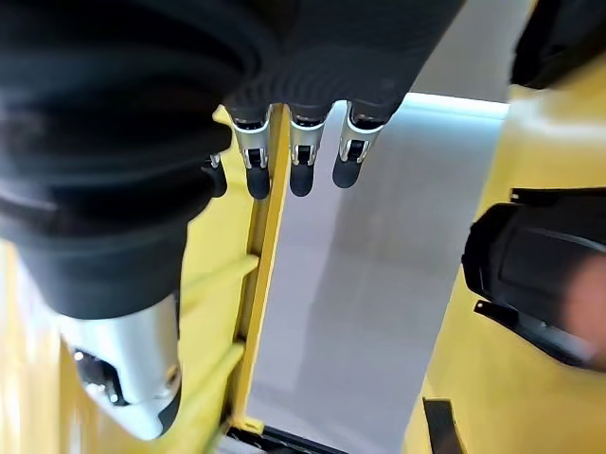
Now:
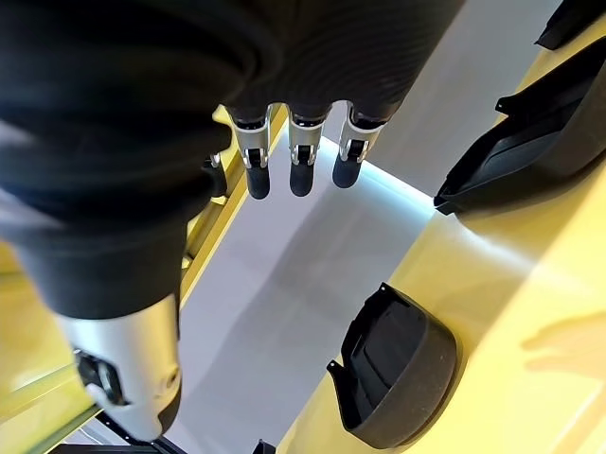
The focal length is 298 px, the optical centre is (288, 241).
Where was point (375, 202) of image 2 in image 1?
[413, 130]
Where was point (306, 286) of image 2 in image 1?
[370, 245]
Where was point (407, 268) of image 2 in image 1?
[504, 173]
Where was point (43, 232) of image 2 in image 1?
on the gripper
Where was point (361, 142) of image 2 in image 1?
on the gripper
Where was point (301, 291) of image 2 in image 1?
[367, 252]
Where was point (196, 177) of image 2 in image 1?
on the gripper
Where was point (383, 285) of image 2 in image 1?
[510, 194]
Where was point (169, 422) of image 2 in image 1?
on the gripper
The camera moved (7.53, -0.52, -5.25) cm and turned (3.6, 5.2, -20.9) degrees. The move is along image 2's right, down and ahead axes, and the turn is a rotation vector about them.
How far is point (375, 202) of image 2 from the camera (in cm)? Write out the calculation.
In image 1: (413, 130)
Lens distortion: small
Without the rotation = (413, 130) rotated by (-3.6, -5.2, 20.9) degrees = (407, 198)
Disparity in x = 407 - 375 = 32 px
Pixels from centre = 407 - 288 = 119 px
Depth = (focal length * move right - pixels from centre * move ahead) / disparity = (298 * 7.53 - 119 * (-5.25)) / 32 = (2243.94 - (-624.75)) / 32 = 2868.69 / 32 = 89.6 cm
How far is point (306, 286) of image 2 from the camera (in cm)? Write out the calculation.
In image 1: (370, 245)
Lens distortion: small
Without the rotation = (370, 245) rotated by (-3.6, -5.2, 20.9) degrees = (332, 287)
Disparity in x = 332 - 306 = 26 px
Pixels from centre = 332 - 288 = 44 px
Depth = (focal length * move right - pixels from centre * move ahead) / disparity = (298 * 7.53 - 44 * (-5.25)) / 26 = (2243.94 - (-231)) / 26 = 2474.94 / 26 = 95.2 cm
